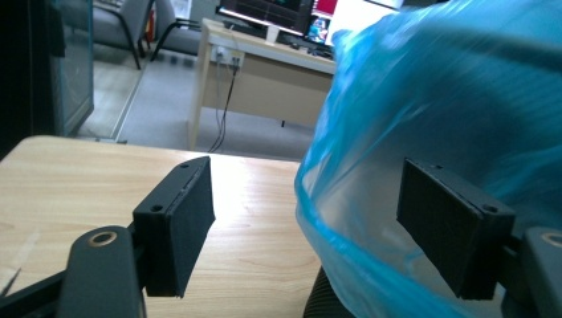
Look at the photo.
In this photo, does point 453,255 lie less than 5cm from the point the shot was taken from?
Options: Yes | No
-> No
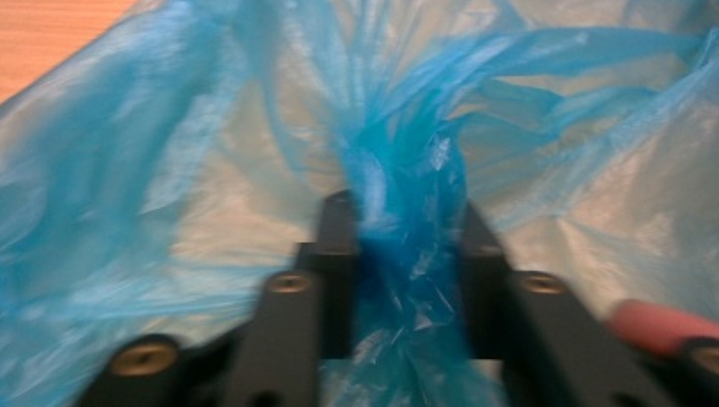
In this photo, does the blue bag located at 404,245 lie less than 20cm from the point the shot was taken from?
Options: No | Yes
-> Yes
